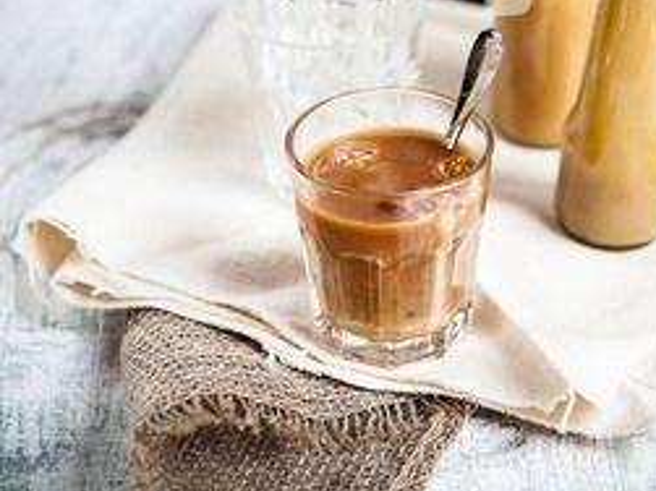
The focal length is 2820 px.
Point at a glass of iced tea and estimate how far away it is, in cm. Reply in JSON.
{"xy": [390, 220], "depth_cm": 111.2}
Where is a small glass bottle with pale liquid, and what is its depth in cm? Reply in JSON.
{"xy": [625, 92], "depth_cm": 117.2}
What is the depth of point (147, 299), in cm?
114.9
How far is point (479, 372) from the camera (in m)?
1.116
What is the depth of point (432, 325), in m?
1.127
